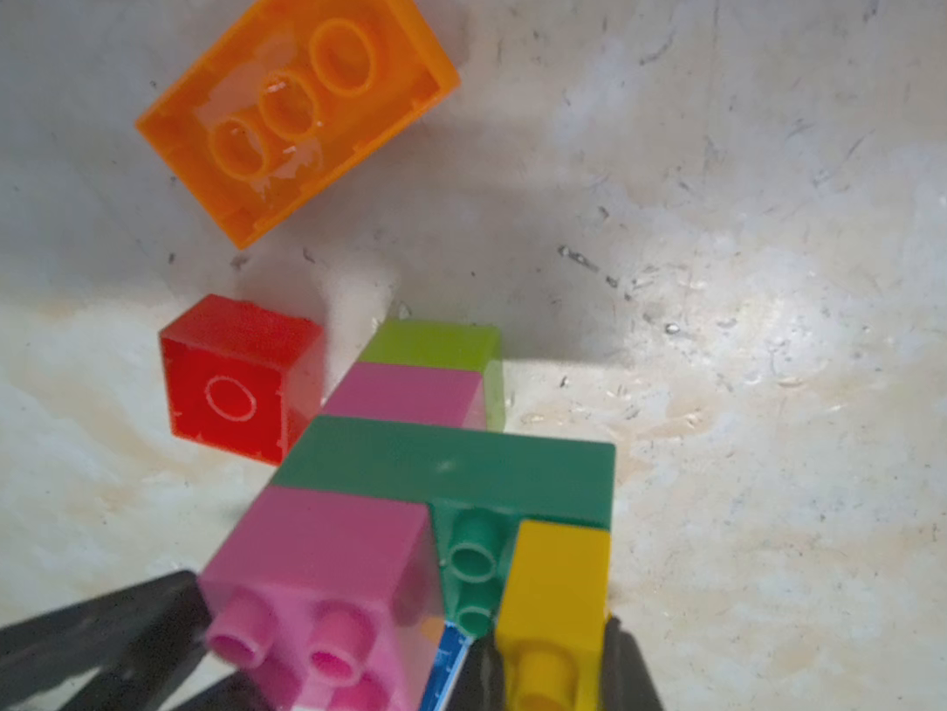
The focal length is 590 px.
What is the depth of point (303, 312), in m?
0.160
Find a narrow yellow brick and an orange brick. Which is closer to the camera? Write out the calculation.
Narrow yellow brick: at (553, 612), depth ~ 8.0 cm
Orange brick: at (326, 70), depth ~ 11.5 cm
Comparison: 8.0 < 11.5
Closer to the camera: narrow yellow brick
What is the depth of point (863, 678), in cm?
20.0
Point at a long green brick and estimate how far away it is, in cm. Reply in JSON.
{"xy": [490, 481], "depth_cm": 10.2}
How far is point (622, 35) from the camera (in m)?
0.116
